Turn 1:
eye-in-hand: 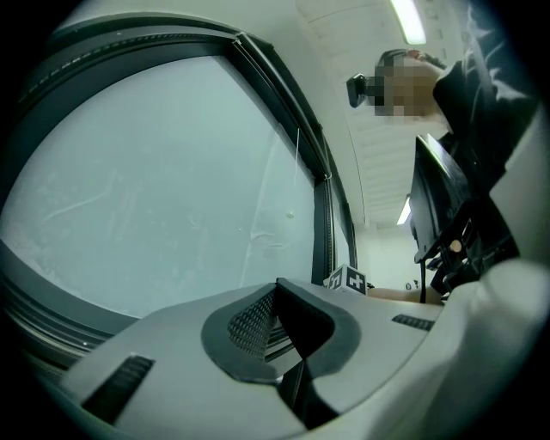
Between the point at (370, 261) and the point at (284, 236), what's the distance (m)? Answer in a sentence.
It's about 3.006 metres.
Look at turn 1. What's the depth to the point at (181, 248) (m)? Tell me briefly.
0.163 metres from the camera.
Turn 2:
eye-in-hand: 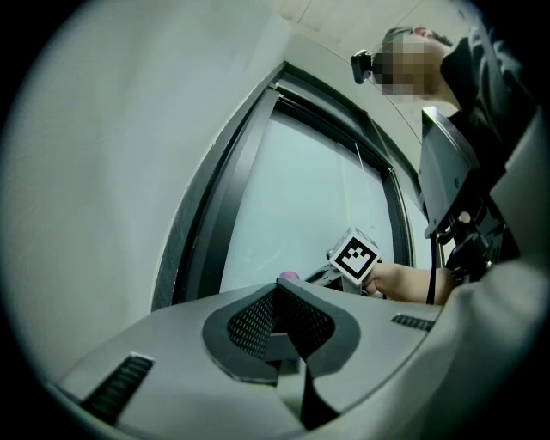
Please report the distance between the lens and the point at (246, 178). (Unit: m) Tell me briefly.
About 0.266 metres from the camera.
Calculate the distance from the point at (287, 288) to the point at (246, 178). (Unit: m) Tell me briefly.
Around 0.236 metres.
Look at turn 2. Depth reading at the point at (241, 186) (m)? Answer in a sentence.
It's 0.258 metres away.
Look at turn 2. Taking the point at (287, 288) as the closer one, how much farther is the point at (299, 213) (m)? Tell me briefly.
By about 0.279 metres.
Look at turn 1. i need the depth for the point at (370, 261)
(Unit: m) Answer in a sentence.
It's about 2.412 metres away.
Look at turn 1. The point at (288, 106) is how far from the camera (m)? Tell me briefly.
Maybe 0.437 metres.
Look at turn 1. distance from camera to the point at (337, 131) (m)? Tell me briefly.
Approximately 1.262 metres.
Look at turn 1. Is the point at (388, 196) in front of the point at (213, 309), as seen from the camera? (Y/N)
N
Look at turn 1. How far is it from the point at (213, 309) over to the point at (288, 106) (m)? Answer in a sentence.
I'd say 0.650 metres.
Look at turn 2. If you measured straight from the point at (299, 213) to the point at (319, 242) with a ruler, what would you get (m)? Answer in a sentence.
I'd say 0.104 metres.
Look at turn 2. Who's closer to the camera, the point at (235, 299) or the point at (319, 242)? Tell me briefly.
The point at (235, 299).
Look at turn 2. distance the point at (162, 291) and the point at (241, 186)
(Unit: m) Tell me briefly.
Approximately 0.234 metres.
